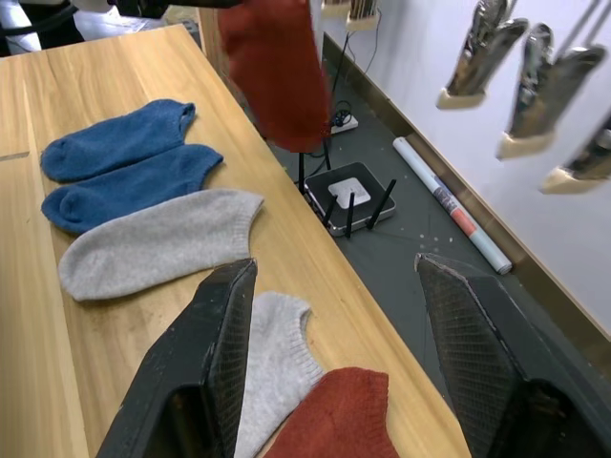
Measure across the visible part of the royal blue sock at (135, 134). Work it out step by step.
Real span ≈ 18.0 cm
Edges: (44, 171), (194, 112)
Apparent span = sqrt((194 - 44)^2 + (171 - 112)^2) = 161 px
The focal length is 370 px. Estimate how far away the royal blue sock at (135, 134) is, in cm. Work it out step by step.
Depth = focal length * real span / apparent span = 370 * 18.0 / 161 = 41.4 cm
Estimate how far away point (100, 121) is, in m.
0.472
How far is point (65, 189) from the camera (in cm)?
37.3
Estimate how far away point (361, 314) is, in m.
0.308
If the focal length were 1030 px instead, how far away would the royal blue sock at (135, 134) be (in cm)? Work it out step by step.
Depth = focal length * real span / apparent span = 1030 * 18.0 / 161 = 115.2 cm
